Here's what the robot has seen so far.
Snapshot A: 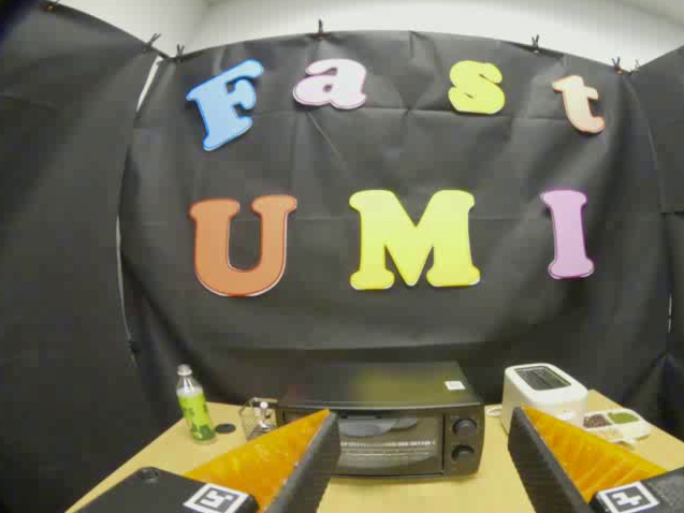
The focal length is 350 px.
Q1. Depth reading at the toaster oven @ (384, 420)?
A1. 47.0 cm

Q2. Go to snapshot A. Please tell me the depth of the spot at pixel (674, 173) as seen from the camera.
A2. 76.1 cm

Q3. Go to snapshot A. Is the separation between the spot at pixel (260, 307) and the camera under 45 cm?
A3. no

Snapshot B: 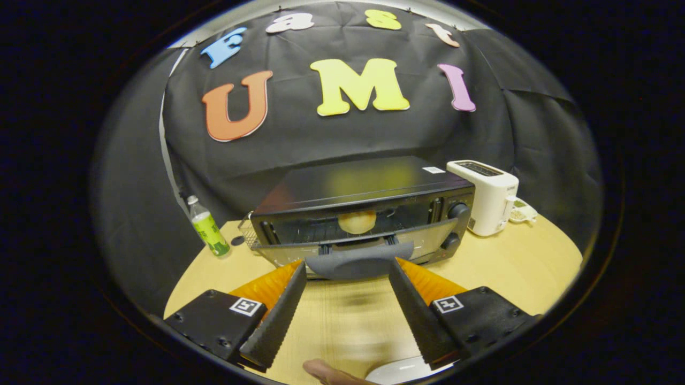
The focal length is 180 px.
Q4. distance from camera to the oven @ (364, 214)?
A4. 21.6 cm

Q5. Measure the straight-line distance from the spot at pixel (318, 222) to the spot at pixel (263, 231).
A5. 21.4 cm

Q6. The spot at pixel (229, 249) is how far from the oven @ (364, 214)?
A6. 41.8 cm

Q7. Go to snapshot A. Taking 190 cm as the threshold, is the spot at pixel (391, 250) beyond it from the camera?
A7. no

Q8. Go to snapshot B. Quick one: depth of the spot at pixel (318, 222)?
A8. 42.6 cm

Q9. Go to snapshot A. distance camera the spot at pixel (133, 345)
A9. 92.3 cm

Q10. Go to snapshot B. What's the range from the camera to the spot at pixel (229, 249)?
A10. 39.4 cm

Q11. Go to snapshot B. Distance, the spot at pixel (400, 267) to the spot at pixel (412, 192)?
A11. 11.8 cm

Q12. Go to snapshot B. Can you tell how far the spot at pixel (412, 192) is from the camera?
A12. 21.2 cm

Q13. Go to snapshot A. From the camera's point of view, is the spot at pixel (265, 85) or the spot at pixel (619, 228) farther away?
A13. the spot at pixel (265, 85)

